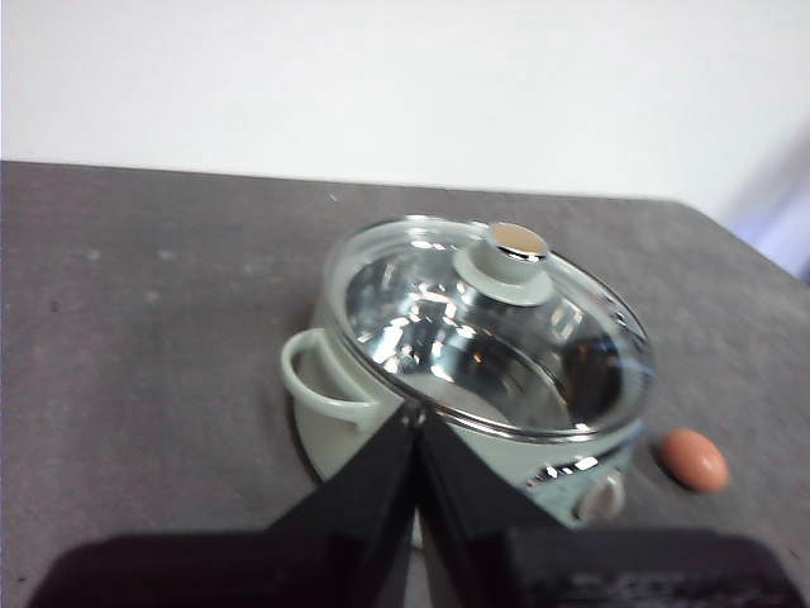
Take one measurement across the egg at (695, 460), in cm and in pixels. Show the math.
Actual span ≈ 4.4 cm
Opposite edges: (677, 479), (713, 443)
Span in pixels = √((713 - 677)² + (479 - 443)²) = 51 px
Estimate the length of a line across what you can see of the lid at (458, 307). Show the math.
Actual span ≈ 23.4 cm
Opposite edges: (338, 243), (639, 404)
Span in pixels = √((639 - 338)² + (404 - 243)²) = 341 px
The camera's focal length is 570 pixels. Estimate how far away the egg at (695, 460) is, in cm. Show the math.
Distance from the camera = focal length · actual span / span in pixels = 570 · 4.4 / 51 = 49.2 cm
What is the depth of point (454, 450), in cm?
10.4
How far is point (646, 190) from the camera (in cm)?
109.8
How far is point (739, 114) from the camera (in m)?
1.059
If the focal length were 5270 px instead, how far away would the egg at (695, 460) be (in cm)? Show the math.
Distance from the camera = focal length · actual span / span in pixels = 5270 · 4.4 / 51 = 454.7 cm
